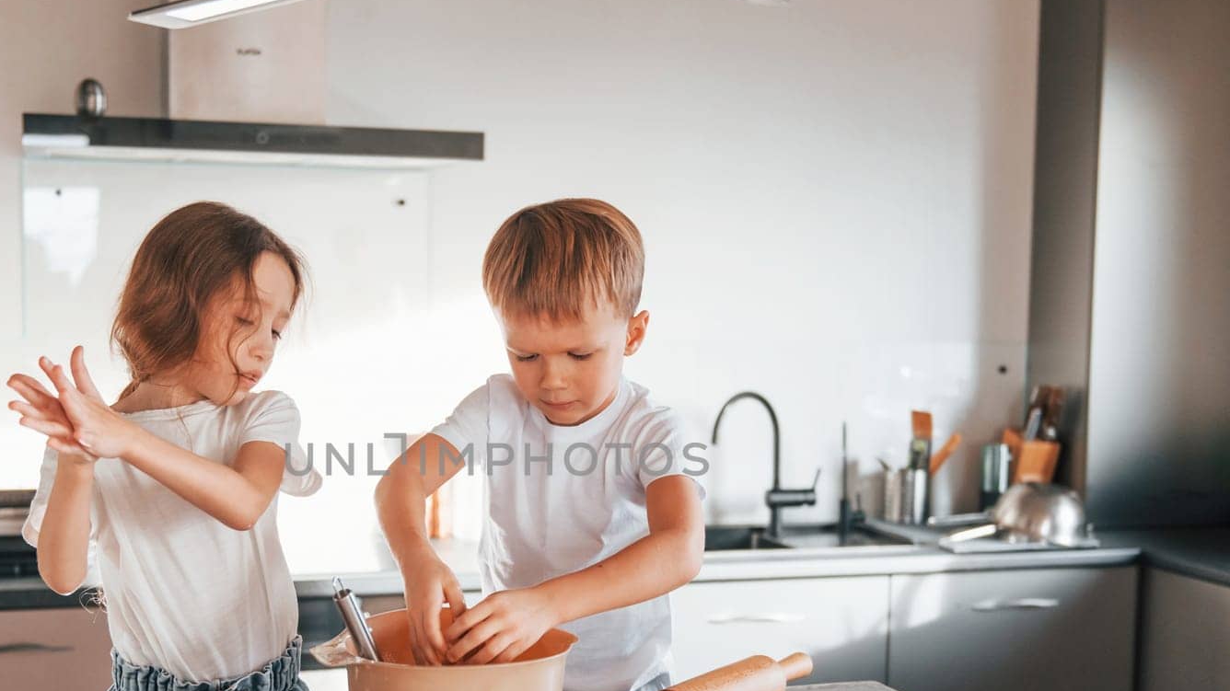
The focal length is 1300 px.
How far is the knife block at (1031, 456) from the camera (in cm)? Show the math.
Endpoints: (1005, 445), (1060, 445)
Physical size ≈ 12.9 cm
Size in the image = 1060 − 1005 = 55 px
Distance = focal length × physical size / size in the image = 1300 × 12.9 / 55 = 304.9 cm
